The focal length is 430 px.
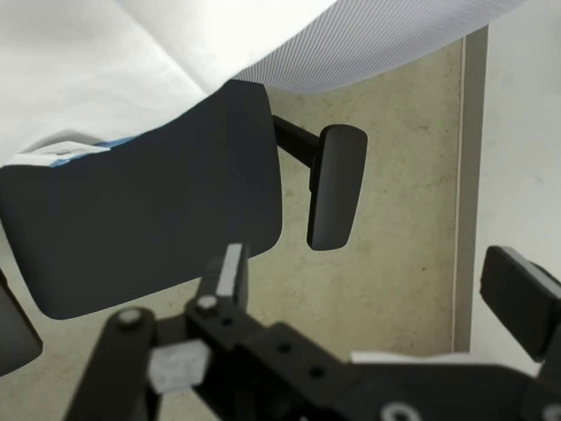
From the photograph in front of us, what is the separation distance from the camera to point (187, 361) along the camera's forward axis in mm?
110

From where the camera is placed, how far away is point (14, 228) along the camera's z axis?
2.385ft

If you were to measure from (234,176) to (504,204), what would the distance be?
50.19 inches

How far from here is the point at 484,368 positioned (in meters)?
0.096

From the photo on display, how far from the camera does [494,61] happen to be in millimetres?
1507

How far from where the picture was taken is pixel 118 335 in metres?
0.099

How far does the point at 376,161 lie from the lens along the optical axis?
164.3 cm

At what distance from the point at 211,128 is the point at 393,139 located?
988 millimetres

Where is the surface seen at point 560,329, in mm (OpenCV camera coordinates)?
(66, 28, 101)

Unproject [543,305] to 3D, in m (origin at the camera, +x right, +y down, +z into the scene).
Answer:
(0.078, 0.028, 0.127)

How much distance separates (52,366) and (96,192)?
83.9 cm

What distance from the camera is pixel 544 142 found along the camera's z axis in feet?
4.844

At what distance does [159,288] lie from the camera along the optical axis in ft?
2.949

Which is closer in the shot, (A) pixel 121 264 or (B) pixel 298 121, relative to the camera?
(A) pixel 121 264

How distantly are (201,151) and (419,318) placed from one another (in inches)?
64.63

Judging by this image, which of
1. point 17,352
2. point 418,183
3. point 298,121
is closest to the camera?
point 17,352

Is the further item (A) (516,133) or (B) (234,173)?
(A) (516,133)

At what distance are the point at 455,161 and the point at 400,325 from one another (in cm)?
81.2

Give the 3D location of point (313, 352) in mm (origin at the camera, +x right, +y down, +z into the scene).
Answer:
(7, 30, 89)

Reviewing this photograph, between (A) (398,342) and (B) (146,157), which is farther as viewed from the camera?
(A) (398,342)

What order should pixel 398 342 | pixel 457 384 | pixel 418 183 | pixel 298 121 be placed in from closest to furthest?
pixel 457 384, pixel 298 121, pixel 418 183, pixel 398 342

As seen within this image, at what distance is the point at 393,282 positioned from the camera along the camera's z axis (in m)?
1.924

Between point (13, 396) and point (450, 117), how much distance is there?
1.811m
